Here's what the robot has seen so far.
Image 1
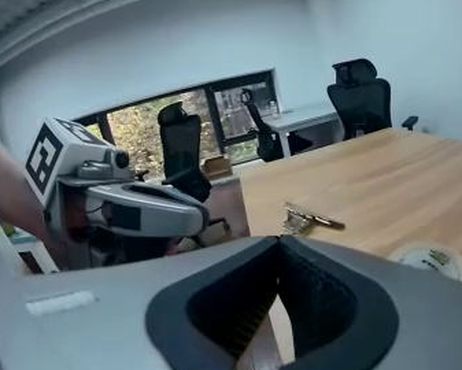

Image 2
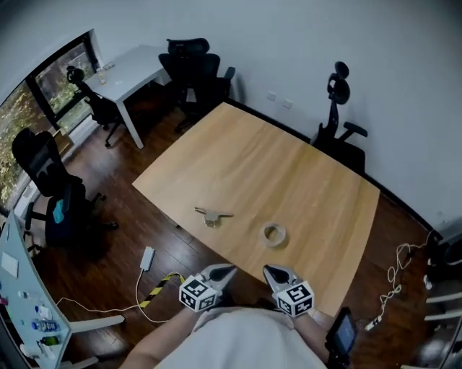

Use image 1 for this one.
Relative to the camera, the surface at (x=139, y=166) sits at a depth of ten feet.
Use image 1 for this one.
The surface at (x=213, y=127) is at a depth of ten feet.
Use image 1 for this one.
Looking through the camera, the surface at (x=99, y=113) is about nine feet away.
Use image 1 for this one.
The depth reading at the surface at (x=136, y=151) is ten feet.
